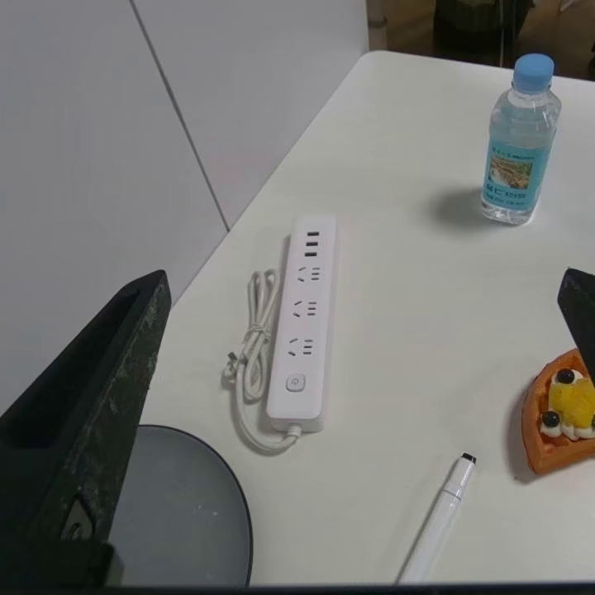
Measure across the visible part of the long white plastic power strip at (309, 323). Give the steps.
Real size ≈ 5.0 cm
Opposite edges: (278, 321), (330, 325)
Apparent size = sqrt((330 - 278)^2 + (325 - 321)^2) = 52 px
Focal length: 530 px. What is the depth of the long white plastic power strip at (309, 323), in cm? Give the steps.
Distance = focal length * real size / apparent size = 530 * 5.0 / 52 = 51.0 cm
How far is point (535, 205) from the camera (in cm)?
55.6
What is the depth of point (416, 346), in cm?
51.1
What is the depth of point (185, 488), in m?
0.46
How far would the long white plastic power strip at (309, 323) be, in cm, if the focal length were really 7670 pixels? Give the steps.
Distance = focal length * real size / apparent size = 7670 * 5.0 / 52 = 737.5 cm
